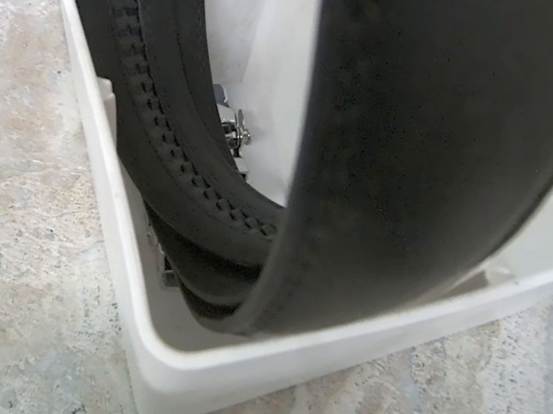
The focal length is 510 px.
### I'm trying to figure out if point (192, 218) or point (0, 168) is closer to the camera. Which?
point (192, 218)

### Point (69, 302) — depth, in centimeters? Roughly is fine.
17

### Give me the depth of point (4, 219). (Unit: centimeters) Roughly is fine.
18

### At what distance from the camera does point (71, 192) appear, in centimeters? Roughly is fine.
19

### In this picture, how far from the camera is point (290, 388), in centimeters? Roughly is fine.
18

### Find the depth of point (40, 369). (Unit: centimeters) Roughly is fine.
16

